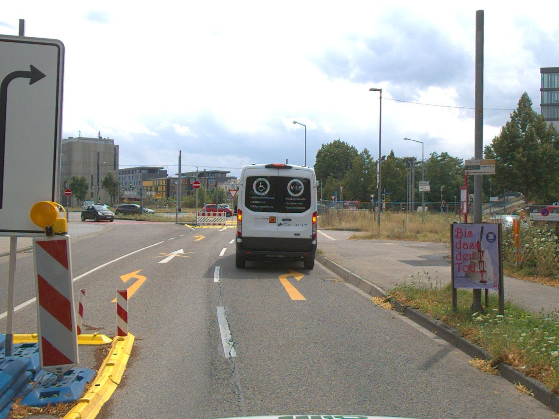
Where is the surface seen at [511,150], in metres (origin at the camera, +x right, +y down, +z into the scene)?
(28.53, -6.91, 68.60)

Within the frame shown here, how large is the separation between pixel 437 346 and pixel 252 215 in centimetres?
702

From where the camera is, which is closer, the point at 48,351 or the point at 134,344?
the point at 48,351

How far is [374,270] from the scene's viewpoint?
12.7 m

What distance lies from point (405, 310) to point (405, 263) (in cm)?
583

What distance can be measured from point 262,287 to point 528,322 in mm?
5214

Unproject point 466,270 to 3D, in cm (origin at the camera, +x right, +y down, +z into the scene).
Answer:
(253, 79, 757)

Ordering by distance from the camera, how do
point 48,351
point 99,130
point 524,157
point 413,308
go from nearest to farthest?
1. point 48,351
2. point 99,130
3. point 413,308
4. point 524,157

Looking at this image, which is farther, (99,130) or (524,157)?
(524,157)

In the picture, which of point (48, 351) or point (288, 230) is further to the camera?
point (288, 230)

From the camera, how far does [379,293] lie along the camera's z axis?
987cm

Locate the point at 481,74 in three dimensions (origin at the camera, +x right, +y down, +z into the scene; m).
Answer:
(2.76, -1.75, 7.63)

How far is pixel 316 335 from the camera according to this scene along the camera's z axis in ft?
22.9

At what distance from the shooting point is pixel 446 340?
6853mm

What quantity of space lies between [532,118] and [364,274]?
62819mm

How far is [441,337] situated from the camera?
693 cm

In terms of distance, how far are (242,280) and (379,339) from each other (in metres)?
5.45

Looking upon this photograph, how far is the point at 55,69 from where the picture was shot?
4798 mm

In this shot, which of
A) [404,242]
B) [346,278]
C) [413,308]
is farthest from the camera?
[404,242]

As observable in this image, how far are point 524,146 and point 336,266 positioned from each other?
58826mm

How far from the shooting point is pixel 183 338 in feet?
21.2

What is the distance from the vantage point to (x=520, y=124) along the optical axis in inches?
2631

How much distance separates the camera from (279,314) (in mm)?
8218
